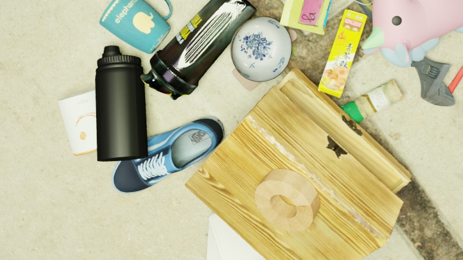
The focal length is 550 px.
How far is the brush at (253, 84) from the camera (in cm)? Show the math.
Edge pixels: (235, 79), (297, 34)
Actual size across the view ≈ 13.7 cm
Apparent size = √((297 − 235)² + (79 − 34)²) = 77 px
Distance from the camera = focal length × actual size / apparent size = 550 × 13.7 / 77 = 97.9 cm
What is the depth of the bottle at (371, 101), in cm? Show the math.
Edge pixels: (348, 115), (399, 88)
Actual size across the view ≈ 10.1 cm
Apparent size = √((399 − 348)² + (115 − 88)²) = 58 px
Distance from the camera = focal length × actual size / apparent size = 550 × 10.1 / 58 = 95.8 cm
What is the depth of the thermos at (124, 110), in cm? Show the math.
Edge pixels: (117, 46), (120, 160)
Actual size across the view ≈ 20.3 cm
Apparent size = √((120 − 117)² + (160 − 46)²) = 114 px
Distance from the camera = focal length × actual size / apparent size = 550 × 20.3 / 114 = 97.9 cm
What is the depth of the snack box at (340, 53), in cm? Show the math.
Edge pixels: (356, 12), (328, 94)
Actual size across the view ≈ 14.7 cm
Apparent size = √((356 − 328)² + (94 − 12)²) = 87 px
Distance from the camera = focal length × actual size / apparent size = 550 × 14.7 / 87 = 92.9 cm
